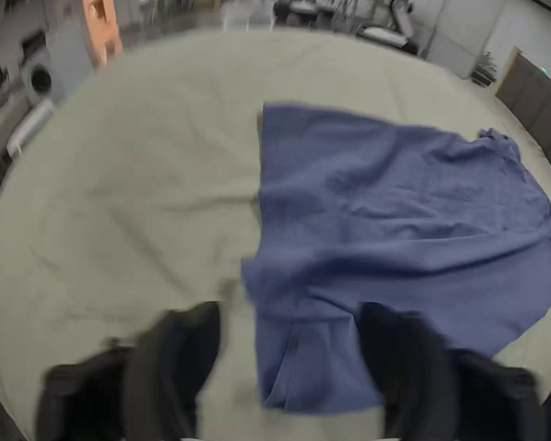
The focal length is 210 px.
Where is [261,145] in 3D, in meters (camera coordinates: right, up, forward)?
(-0.017, 0.087, 0.235)

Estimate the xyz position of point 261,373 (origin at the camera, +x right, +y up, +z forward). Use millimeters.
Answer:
(-12, -114, 131)

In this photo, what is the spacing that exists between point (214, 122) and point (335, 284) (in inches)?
9.77

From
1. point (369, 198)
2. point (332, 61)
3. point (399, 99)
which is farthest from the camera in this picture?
point (332, 61)

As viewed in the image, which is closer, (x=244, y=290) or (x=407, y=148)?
(x=244, y=290)

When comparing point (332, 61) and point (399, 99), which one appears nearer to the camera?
point (399, 99)

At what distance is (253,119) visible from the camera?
0.26 meters

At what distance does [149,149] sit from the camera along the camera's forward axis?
0.782ft

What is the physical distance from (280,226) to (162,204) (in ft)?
0.41

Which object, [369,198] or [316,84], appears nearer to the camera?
[369,198]

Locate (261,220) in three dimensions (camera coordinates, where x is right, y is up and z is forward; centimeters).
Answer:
(-1.3, 0.0, 19.1)

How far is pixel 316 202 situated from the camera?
0.625ft

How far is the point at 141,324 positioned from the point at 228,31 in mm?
873

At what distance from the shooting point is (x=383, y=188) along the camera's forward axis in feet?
0.66

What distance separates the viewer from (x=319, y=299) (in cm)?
15.6

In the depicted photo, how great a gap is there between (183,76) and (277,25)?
3.41 m

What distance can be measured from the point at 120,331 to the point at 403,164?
0.34 m

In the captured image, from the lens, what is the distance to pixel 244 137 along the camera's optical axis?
0.24 m

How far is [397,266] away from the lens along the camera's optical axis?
0.15 m

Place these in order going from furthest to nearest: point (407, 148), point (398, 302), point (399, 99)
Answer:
point (399, 99) → point (407, 148) → point (398, 302)

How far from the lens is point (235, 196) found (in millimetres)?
204

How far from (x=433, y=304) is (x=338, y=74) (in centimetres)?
43.8

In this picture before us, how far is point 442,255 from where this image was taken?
154 millimetres
